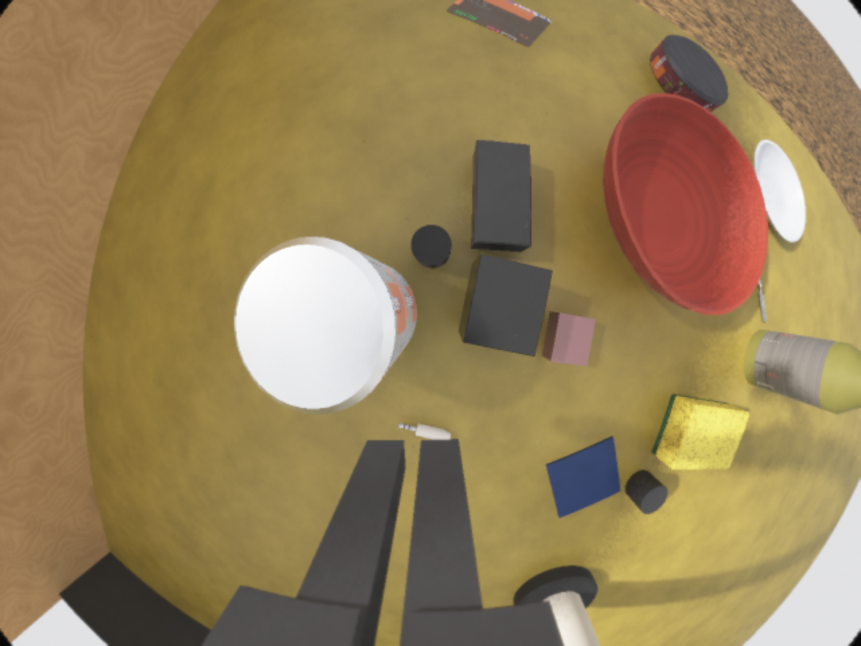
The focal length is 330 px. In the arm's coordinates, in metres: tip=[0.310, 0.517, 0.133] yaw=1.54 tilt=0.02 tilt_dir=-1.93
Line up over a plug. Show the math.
Plug: at (427, 431)
Spot straight below the gripper: (428, 372)
Gap right in the image ≈ -0.003 m
Gap up in the image ≈ -0.043 m
Image right, in the arm's axes = (cos(yaw), sin(yaw)) = (cos(1.54), sin(1.54)) = (0.031, 1.000)
Image up, in the arm's axes = (-sin(yaw), cos(yaw)) = (-1.000, 0.031)
Move = gap right × image right + gap up × image up = -0.003 × (0.031, 1.000) + (-0.043) × (-1.000, 0.031) = (0.043, -0.004) m
Goal = tip + move = (0.310, 0.517) + (0.043, -0.004) = (0.353, 0.513) m
Length of the move = √(0.043² + (-0.004)²) = 0.043 m
Lined up to begin with (within 0.02 m)? 0.043 ≥ 0.02, so no
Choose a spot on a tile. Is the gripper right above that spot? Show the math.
Tile: at (584, 477)
Spot straight below the gripper: (428, 372)
Gap right in the image ≈ 0.127 m
Gap up in the image ≈ -0.099 m
Image right, in the arm's axes = (cos(yaw), sin(yaw)) = (cos(1.54), sin(1.54)) = (0.031, 1.000)
Image up, in the arm's axes = (-sin(yaw), cos(yaw)) = (-1.000, 0.031)
Move = gap right × image right + gap up × image up = 0.127 × (0.031, 1.000) + (-0.099) × (-1.000, 0.031) = (0.103, 0.124) m
Goal = tip + move = (0.310, 0.517) + (0.103, 0.124) = (0.413, 0.641) m
Length of the move = √(0.103² + 0.124²) = 0.161 m
Lined up (within 0.02 m)? 0.161 ≥ 0.02, so no
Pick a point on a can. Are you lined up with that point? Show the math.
Can: at (322, 323)
Spot straight below the gripper: (428, 372)
Gap right in the image ≈ -0.034 m
Gap up in the image ≈ 0.045 m
Image right, in the arm's axes = (cos(yaw), sin(yaw)) = (cos(1.54), sin(1.54)) = (0.031, 1.000)
Image up, in the arm's axes = (-sin(yaw), cos(yaw)) = (-1.000, 0.031)
Move = gap right × image right + gap up × image up = -0.034 × (0.031, 1.000) + 0.045 × (-1.000, 0.031) = (-0.046, -0.033) m
Goal = tip + move = (0.310, 0.517) + (-0.046, -0.033) = (0.264, 0.484) m
Length of the move = √((-0.046)² + (-0.033)²) = 0.057 m
Lined up (within 0.02 m)? 0.057 ≥ 0.02, so no
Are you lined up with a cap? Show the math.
Cap: at (431, 245)
Spot straight below the gripper: (428, 372)
Gap right in the image ≈ 0.006 m
Gap up in the image ≈ 0.085 m
Image right, in the arm's axes = (cos(yaw), sin(yaw)) = (cos(1.54), sin(1.54)) = (0.031, 1.000)
Image up, in the arm's axes = (-sin(yaw), cos(yaw)) = (-1.000, 0.031)
Move = gap right × image right + gap up × image up = 0.006 × (0.031, 1.000) + 0.085 × (-1.000, 0.031) = (-0.085, 0.009) m
Goal = tip + move = (0.310, 0.517) + (-0.085, 0.009) = (0.225, 0.526) m
Length of the move = √((-0.085)² + 0.009²) = 0.085 m
Lined up (within 0.02 m)? 0.085 ≥ 0.02, so no
